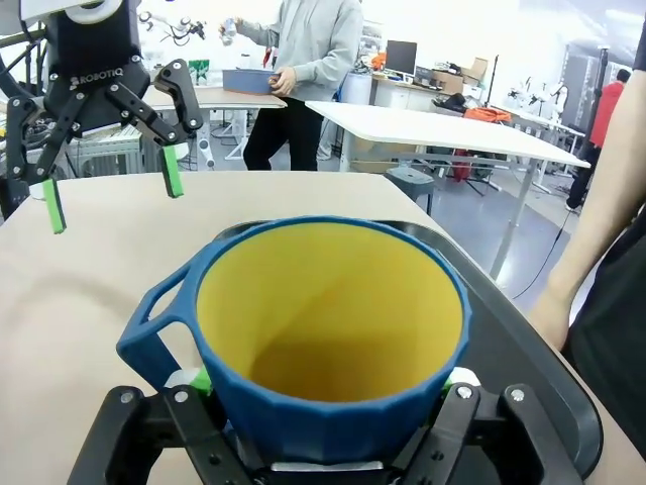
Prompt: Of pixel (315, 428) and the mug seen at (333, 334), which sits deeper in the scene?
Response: I'd go with the mug seen at (333, 334).

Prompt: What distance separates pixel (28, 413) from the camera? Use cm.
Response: I'd estimate 16.5 centimetres.

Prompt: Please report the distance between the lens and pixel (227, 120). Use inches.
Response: Approximately 141.4 inches.

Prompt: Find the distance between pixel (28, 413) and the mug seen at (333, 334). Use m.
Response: It comes to 0.213 metres.

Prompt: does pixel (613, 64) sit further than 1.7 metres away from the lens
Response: Yes

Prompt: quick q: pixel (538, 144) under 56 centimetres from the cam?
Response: No

